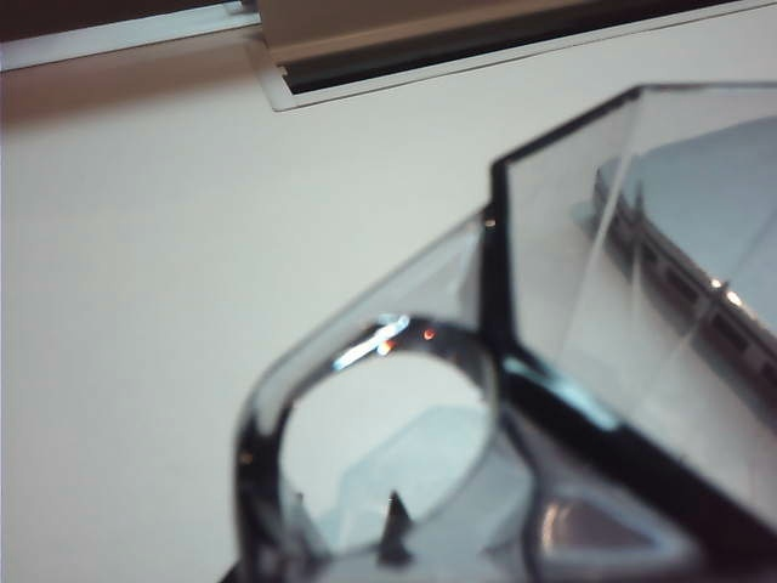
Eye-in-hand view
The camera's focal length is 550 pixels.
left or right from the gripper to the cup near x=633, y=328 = Right.
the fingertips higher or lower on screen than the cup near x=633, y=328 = Lower.
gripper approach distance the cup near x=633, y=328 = 8.9 cm.
